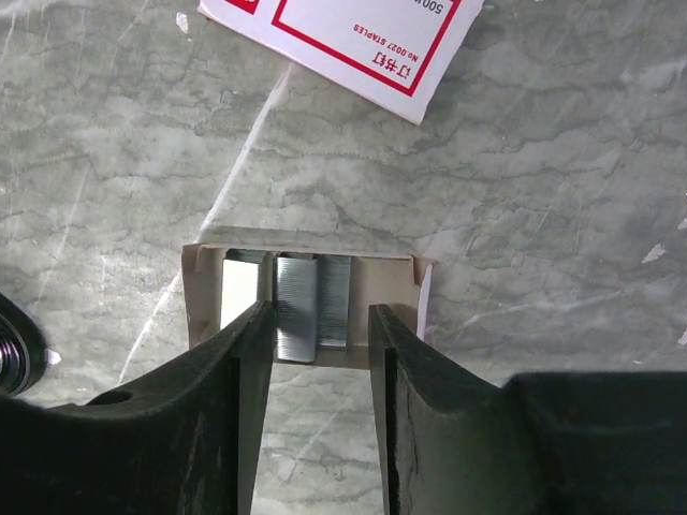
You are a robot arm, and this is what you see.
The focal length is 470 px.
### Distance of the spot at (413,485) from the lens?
7.0cm

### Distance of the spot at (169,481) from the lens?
6.1cm

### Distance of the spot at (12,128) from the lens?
14.9cm

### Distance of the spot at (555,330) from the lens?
15.7cm

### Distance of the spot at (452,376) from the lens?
8.5cm

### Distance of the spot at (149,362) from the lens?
17.3cm

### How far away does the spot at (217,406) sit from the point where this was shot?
8.4cm

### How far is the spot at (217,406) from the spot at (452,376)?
4.3cm

